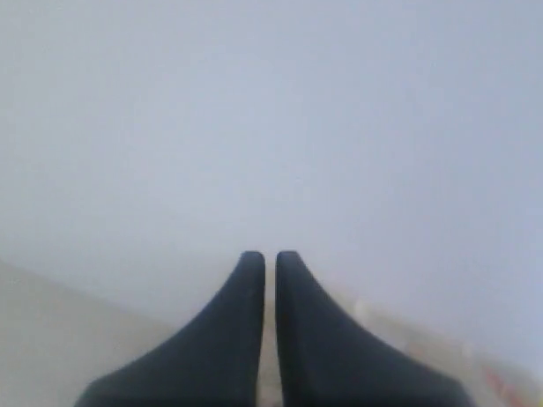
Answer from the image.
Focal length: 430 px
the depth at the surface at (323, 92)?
60.6 centimeters
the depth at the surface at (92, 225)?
64.9 centimeters
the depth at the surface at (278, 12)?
58.3 centimeters
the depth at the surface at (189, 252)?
66.1 centimeters
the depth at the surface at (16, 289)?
61.1 centimeters
